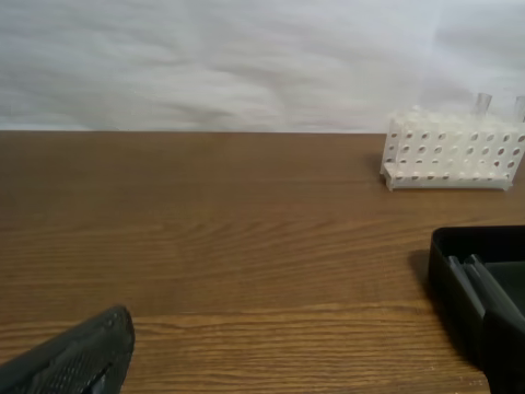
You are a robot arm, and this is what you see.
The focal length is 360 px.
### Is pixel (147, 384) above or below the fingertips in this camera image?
Pixel (147, 384) appears below the fingertips in the camera image.

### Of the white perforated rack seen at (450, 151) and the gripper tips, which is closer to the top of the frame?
The white perforated rack seen at (450, 151) is closer to the top edge than the gripper tips.

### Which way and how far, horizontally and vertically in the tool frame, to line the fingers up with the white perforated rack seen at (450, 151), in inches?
Go 7.1 inches right and 3.0 inches down.

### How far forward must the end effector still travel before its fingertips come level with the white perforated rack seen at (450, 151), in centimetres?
Approximately 37.4 centimetres.

